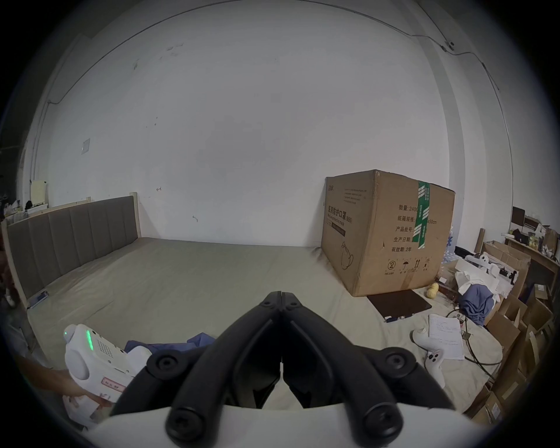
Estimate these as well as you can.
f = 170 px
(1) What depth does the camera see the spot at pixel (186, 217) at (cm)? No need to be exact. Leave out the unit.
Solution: 112
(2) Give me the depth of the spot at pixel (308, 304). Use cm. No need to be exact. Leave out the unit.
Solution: 55
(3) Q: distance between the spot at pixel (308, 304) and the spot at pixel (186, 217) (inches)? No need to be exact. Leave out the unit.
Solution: 41
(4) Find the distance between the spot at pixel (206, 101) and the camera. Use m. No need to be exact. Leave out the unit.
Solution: 0.93
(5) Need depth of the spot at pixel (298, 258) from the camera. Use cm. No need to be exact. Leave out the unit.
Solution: 96
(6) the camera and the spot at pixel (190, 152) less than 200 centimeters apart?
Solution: Yes
